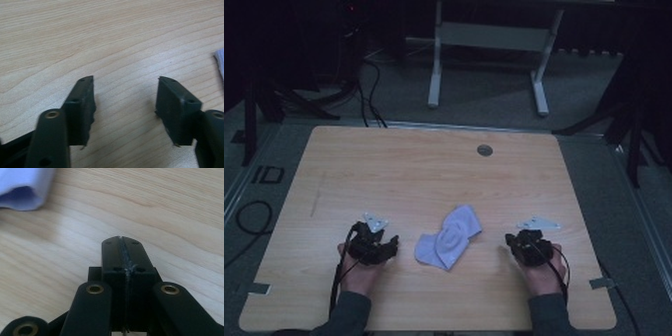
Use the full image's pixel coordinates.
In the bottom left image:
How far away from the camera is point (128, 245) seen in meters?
0.096

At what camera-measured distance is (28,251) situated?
0.450 feet

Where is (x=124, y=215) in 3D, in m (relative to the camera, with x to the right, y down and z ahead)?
(0.009, -0.025, 0.151)

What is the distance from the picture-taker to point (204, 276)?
0.439 feet

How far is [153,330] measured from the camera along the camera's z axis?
0.254ft

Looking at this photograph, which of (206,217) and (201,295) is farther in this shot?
(206,217)

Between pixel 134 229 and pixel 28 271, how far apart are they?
0.244 ft

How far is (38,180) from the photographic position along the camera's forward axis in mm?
128

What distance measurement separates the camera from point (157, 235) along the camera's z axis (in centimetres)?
14.5

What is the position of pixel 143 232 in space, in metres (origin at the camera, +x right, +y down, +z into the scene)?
(0.021, -0.013, 0.145)

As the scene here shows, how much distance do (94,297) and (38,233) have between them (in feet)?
0.298

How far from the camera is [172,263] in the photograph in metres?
0.137

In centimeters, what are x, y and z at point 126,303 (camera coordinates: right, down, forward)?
(0.5, 1.9, 8.1)

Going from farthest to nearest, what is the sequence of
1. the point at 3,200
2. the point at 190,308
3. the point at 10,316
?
the point at 3,200 > the point at 10,316 > the point at 190,308

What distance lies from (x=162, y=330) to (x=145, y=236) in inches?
3.25

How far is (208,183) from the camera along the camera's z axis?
165mm

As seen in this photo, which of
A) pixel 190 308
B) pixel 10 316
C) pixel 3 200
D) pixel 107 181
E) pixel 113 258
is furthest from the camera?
pixel 107 181

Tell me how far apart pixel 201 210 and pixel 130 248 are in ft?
0.282

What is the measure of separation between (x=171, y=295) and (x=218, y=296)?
0.073 meters

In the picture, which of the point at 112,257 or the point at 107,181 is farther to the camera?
the point at 107,181

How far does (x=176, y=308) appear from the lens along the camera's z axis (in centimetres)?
6.4

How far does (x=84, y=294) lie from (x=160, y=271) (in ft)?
0.246

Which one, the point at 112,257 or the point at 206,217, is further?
the point at 206,217
